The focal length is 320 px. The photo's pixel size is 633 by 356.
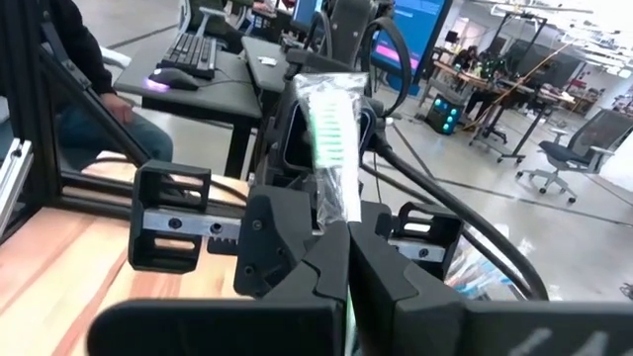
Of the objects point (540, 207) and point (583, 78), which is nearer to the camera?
point (540, 207)

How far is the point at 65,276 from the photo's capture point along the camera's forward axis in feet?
1.282

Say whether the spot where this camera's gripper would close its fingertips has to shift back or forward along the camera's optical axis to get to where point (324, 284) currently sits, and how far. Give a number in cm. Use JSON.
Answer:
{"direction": "back", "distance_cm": 4.5}

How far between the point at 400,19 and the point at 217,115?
20.40 inches

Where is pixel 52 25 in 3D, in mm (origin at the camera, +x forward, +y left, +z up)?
(362, 300, 175)

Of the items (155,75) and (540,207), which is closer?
(155,75)

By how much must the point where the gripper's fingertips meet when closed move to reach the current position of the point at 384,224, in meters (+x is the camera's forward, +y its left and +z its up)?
(0.065, -0.026, -0.007)

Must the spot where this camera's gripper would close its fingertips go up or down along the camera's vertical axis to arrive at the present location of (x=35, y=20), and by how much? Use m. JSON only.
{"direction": "up", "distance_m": 0.192}

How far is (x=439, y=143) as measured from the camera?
4282 millimetres

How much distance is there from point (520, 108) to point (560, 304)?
16.765 feet

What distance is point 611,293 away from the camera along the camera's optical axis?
8.111 feet

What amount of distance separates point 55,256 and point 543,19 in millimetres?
5628

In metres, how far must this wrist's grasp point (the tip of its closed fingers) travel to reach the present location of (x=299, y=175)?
0.100

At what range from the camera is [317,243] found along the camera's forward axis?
0.281 feet

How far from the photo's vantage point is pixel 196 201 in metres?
0.176

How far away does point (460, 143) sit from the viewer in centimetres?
455.4

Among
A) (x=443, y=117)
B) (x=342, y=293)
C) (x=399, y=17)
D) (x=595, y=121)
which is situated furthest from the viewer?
(x=443, y=117)

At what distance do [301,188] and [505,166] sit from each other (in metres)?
4.851

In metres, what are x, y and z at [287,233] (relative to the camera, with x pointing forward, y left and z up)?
(0.145, 0.013, -0.025)

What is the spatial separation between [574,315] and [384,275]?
3.6 cm

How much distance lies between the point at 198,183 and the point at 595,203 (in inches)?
208.10

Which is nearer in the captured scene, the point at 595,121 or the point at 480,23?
the point at 595,121

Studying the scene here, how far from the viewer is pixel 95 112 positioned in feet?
1.327

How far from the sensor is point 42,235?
42.7cm

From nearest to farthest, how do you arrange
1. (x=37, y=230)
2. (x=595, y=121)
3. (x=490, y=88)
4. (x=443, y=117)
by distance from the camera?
(x=37, y=230)
(x=595, y=121)
(x=490, y=88)
(x=443, y=117)

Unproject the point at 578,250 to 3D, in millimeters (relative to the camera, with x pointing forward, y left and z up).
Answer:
(2916, -2404, -660)

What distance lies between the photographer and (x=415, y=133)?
4.396m
